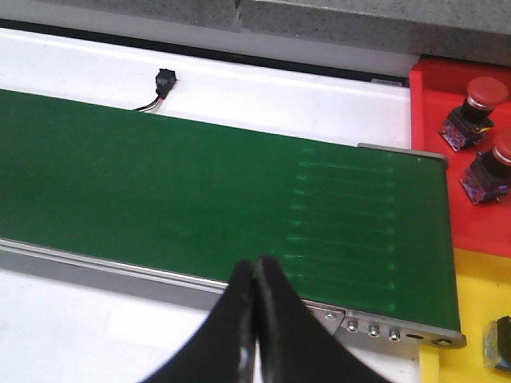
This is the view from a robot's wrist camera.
Q: left shift needed to align gripper with the red tray at pixel (464,152)?
A: no
Q: In gripper-forward terms, how far away is the yellow tray at pixel (472,320) from the tips? Don't use digits.
A: seventeen centimetres
Q: Measured only along the gripper's pointing direction, how far away from the fingertips is the red tray at pixel (464,152)? Don't use digits.
A: thirty-two centimetres
